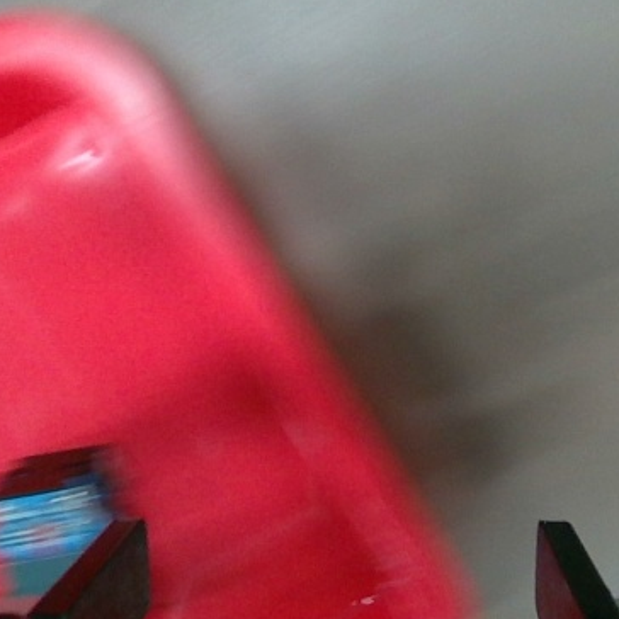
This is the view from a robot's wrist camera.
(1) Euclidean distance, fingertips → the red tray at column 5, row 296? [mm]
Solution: 138 mm away.
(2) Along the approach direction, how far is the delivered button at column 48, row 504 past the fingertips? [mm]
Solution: Approx. 52 mm.
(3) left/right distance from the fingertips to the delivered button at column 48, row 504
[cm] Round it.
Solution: Estimate: 10 cm left.
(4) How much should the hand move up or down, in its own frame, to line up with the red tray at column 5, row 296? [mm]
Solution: Move the gripper 54 mm up.
